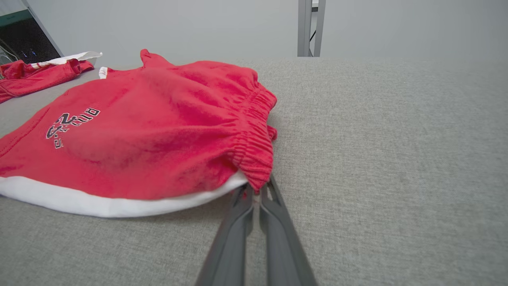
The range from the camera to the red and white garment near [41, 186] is 15.8 cm.
